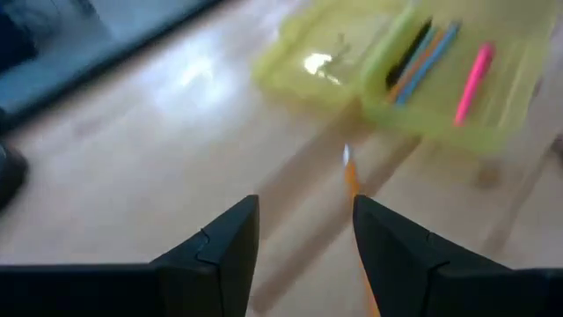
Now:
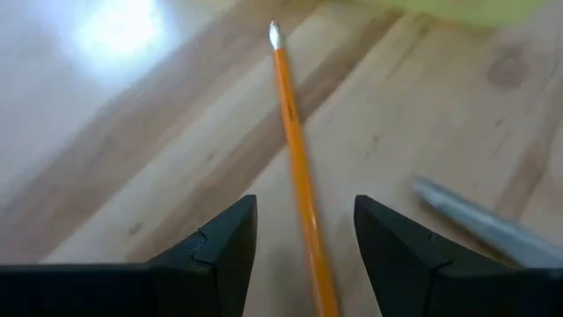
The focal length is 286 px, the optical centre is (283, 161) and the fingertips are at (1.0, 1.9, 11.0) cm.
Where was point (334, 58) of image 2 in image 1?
[380, 168]
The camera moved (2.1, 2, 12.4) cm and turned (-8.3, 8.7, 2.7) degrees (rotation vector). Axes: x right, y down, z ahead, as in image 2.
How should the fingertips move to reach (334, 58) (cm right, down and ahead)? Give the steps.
Same point in image 1: (380, 168)
Lens distortion: small
Without the rotation = (380, 168) rotated by (8.3, -8.7, -2.7) degrees = (333, 123)
Shift in y = 123 − 58 = 65 px
Pixels from centre = 123 − 161 = -38 px
Depth = (focal length × move down − pixels from centre × move ahead) / shift = (286 × 2 − (-38) × 12.4) / 65 = (572 − (-471.2)) / 65 = 1043.2 / 65 = 16.0 cm
Right of the camera = (x − centre x) × depth / focal length = (334 − 283) × 16.0 / 286 = 2.9 cm
Down from the camera = (y − centre y) × depth / focal length = (58 − 161) × 16.0 / 286 = -5.8 cm
Offset = (right, down, depth) − fingertips = (2.9, -5.8, 16.0) − (1.0, 1.9, 11.0) = (1.9, -7.7, 5.0) cm
Between the fingers? no
